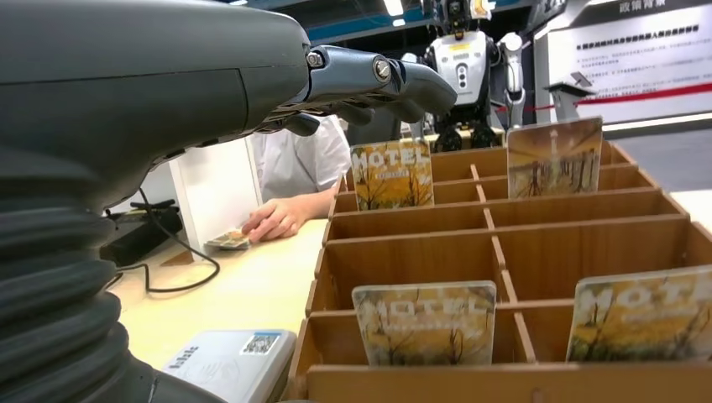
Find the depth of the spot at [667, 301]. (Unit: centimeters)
11.6 centimeters

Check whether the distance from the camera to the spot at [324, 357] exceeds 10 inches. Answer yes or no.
No

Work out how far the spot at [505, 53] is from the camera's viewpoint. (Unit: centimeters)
228.5 centimeters

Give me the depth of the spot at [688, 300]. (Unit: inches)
4.5 inches

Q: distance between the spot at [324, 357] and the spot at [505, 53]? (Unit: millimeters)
2520 millimeters

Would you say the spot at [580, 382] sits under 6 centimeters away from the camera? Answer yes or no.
No

